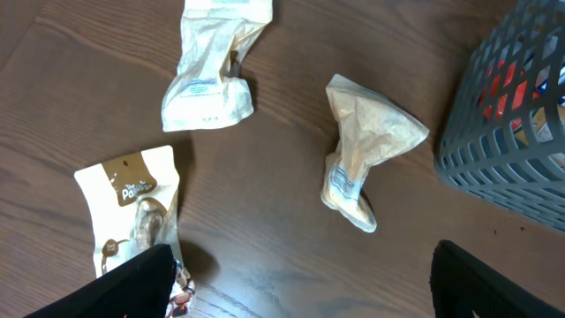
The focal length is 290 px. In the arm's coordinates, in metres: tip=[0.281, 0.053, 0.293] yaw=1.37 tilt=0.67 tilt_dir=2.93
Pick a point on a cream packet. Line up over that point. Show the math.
Cream packet: pixel (381, 132)
Where the gripper would land: (280, 231)
Offset right in the image ≈ 0.134 m
Offset up in the image ≈ 0.131 m
Image right, in the arm's axes = (cos(yaw), sin(yaw)) = (cos(1.37), sin(1.37)) = (0.199, 0.980)
Image up, in the arm's axes = (-sin(yaw), cos(yaw)) = (-0.980, 0.199)
Move = offset right × image right + offset up × image up = 0.134 × (0.199, 0.980) + 0.131 × (-0.980, 0.199) = (-0.102, 0.157) m
Goal = tip + move = (0.281, 0.053) + (-0.102, 0.157) = (0.179, 0.210) m
Length of the move = √((-0.102)² + 0.157²) = 0.187 m
Lined up to begin with (within 0.02 m)? 0.187 ≥ 0.02, so no
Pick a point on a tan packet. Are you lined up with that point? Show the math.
Tan packet: pixel (128, 185)
Where the gripper would land: (280, 231)
Offset right in the image ≈ -0.206 m
Offset up in the image ≈ 0.059 m
Image right, in the arm's axes = (cos(yaw), sin(yaw)) = (cos(1.37), sin(1.37)) = (0.199, 0.980)
Image up, in the arm's axes = (-sin(yaw), cos(yaw)) = (-0.980, 0.199)
Move = offset right × image right + offset up × image up = -0.206 × (0.199, 0.980) + 0.059 × (-0.980, 0.199) = (-0.099, -0.190) m
Goal = tip + move = (0.281, 0.053) + (-0.099, -0.190) = (0.182, -0.137) m
Length of the move = √((-0.099)² + (-0.190)²) = 0.214 m
Lined up (within 0.02 m)? 0.214 ≥ 0.02, so no
